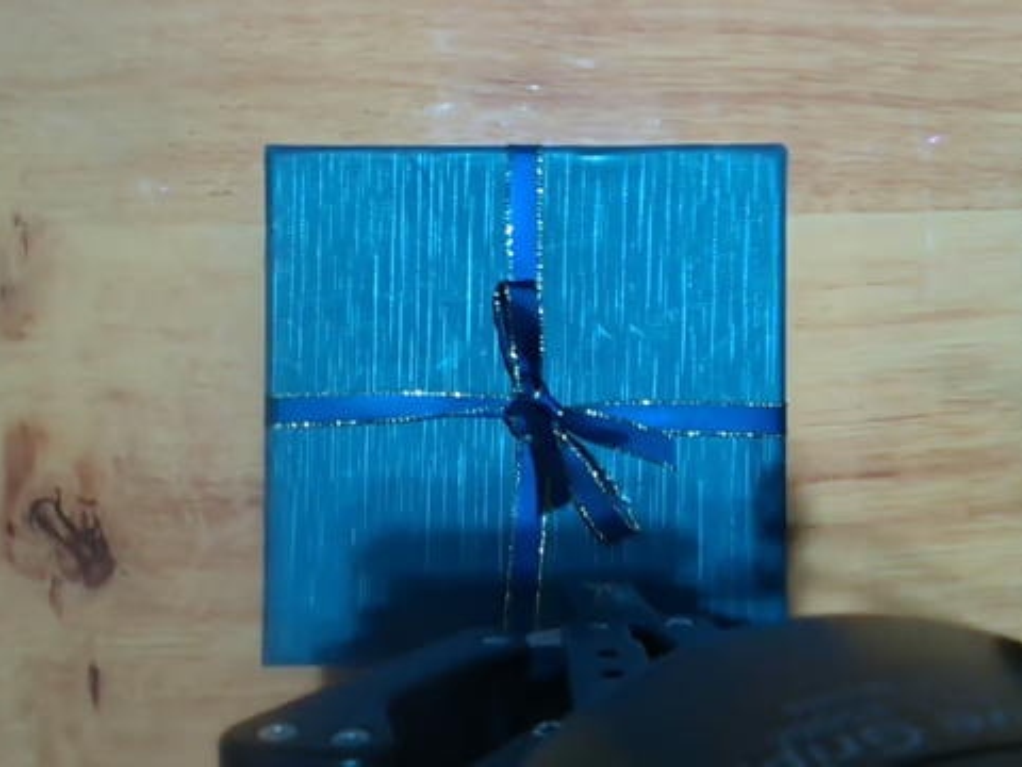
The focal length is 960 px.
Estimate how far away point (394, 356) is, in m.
0.278
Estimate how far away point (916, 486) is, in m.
0.308
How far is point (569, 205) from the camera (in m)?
0.277
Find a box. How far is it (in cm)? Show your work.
Pixel: (616, 243)
Endpoints: (269, 405), (782, 405)
Span in the image = 782 − 269 = 513 px
Real span ≈ 14.7 cm
Distance = focal length × real span ÷ span in the image = 960 × 14.7 ÷ 513 = 27.5 cm
